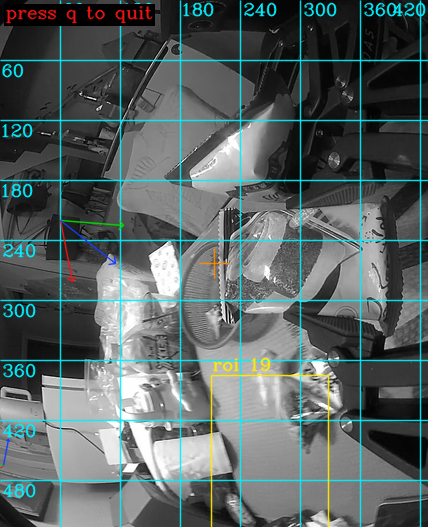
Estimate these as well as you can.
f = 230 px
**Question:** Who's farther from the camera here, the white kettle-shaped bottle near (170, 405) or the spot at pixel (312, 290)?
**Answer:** the white kettle-shaped bottle near (170, 405)

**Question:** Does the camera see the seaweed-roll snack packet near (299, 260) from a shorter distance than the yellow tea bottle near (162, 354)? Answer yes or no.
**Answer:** yes

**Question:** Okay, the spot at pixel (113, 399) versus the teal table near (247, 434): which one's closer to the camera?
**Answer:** the teal table near (247, 434)

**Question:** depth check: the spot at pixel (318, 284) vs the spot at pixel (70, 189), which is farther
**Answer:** the spot at pixel (70, 189)

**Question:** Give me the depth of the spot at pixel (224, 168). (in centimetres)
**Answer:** approx. 10.6 centimetres

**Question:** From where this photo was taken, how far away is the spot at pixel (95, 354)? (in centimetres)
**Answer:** approx. 324.6 centimetres

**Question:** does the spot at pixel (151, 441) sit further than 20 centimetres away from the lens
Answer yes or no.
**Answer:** yes

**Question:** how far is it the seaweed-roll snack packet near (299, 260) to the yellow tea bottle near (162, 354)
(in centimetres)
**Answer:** approx. 40.0 centimetres

